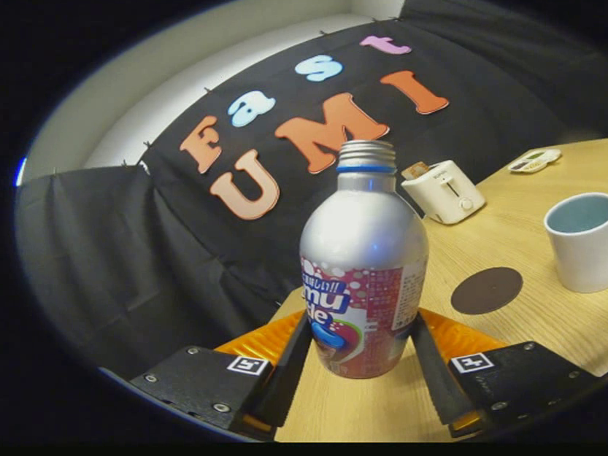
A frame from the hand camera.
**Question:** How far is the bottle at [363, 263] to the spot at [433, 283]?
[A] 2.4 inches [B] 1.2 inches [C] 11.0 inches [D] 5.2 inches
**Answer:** [C] 11.0 inches

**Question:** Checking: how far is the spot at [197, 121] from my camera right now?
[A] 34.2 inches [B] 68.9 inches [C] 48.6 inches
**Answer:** [A] 34.2 inches

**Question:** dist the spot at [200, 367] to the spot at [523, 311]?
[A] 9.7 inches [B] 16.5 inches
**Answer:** [A] 9.7 inches

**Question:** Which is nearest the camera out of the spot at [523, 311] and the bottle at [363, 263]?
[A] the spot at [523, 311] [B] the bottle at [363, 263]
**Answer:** [B] the bottle at [363, 263]

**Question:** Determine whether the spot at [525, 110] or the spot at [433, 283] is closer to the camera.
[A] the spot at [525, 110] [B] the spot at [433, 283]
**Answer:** [B] the spot at [433, 283]

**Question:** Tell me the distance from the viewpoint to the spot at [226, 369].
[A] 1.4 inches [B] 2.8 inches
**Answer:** [B] 2.8 inches

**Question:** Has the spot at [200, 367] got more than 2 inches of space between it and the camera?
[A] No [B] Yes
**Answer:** [B] Yes

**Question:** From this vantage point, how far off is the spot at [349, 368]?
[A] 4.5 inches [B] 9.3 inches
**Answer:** [A] 4.5 inches

